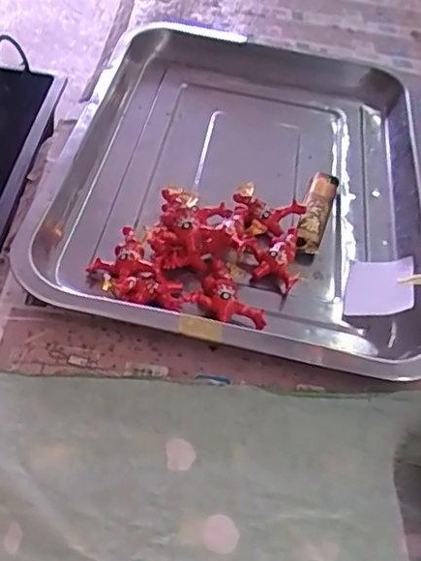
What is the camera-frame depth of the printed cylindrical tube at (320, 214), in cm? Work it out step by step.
Edges: (327, 174), (303, 253)
True size across the line of sight ≈ 5.9 cm
Size in the image = √((327 − 303)² + (253 − 174)²) = 83 px
Focal length ≈ 610 px
Depth = focal length × true size / size in the image = 610 × 5.9 / 83 = 43.4 cm
